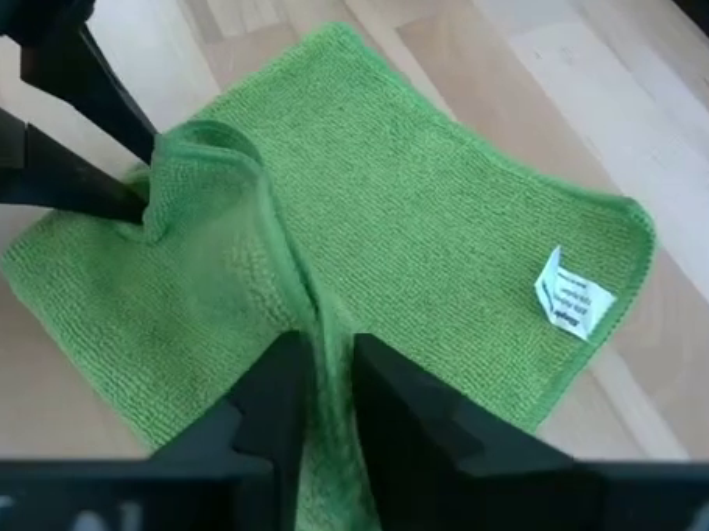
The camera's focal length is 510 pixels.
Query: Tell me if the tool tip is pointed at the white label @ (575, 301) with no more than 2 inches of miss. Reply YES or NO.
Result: NO
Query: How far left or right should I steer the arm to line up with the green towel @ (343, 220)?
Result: Right by 0.5 inches
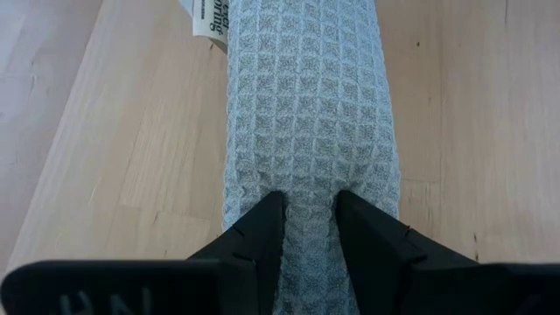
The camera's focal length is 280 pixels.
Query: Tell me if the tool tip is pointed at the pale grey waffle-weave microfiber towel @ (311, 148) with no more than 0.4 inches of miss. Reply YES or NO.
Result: NO
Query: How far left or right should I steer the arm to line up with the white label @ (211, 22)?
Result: Left by 1.6 inches
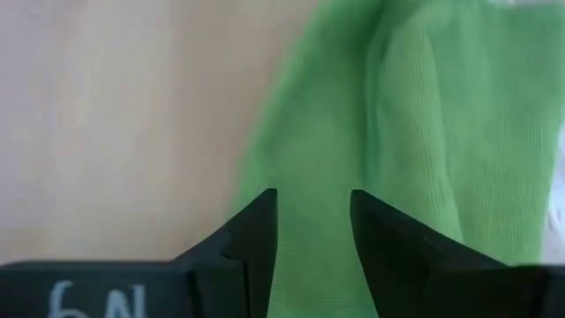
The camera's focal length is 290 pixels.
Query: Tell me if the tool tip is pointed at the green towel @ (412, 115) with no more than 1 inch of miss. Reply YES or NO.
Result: NO
